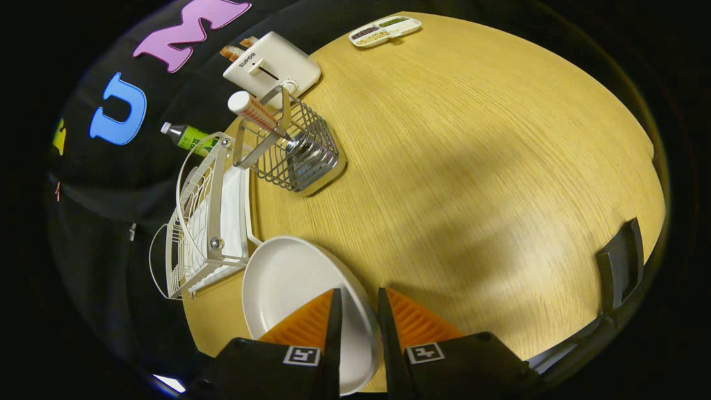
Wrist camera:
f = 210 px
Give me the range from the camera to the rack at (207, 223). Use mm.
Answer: Roughly 196 millimeters from the viewpoint.
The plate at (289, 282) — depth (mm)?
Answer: The camera is 191 millimeters from the plate at (289, 282).
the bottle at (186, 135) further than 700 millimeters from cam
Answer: Nope
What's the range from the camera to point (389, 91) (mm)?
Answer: Roughly 224 millimeters.
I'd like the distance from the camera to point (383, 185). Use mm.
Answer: About 183 millimeters.
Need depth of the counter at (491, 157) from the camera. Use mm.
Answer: I'd estimate 137 millimeters.
